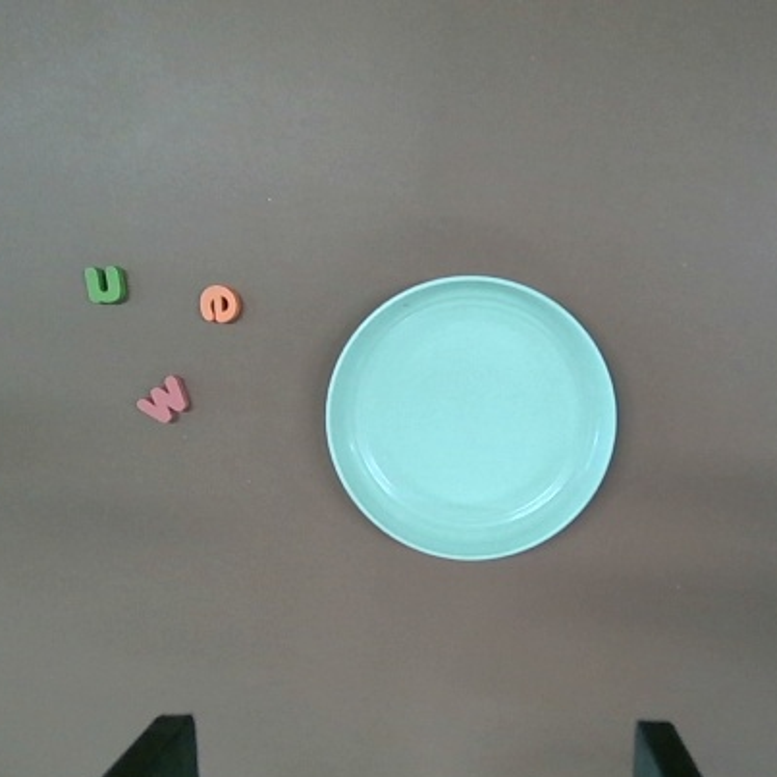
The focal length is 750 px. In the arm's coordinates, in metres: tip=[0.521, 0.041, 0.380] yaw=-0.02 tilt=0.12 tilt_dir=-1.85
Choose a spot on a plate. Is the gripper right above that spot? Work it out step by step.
Plate: pixel (473, 400)
Going straight down, the gripper lands at: (466, 425)
Gap right in the image ≈ 0.005 m
Gap up in the image ≈ 0.018 m
Image right, in the arm's axes = (cos(yaw), sin(yaw)) = (cos(-0.02), sin(-0.02)) = (1.000, -0.020)
Image up, in the arm's axes = (-sin(yaw), cos(yaw)) = (0.020, 1.000)
Move = gap right × image right + gap up × image up = 0.005 × (1.000, -0.020) + 0.018 × (0.020, 1.000) = (0.005, 0.018) m
New position = tip + move = (0.521, 0.041) + (0.005, 0.018) = (0.526, 0.059) m
Distance to move = √(0.005² + 0.018²) = 0.019 m
Lined up (within 0.02 m)? 0.019 < 0.02, so yes
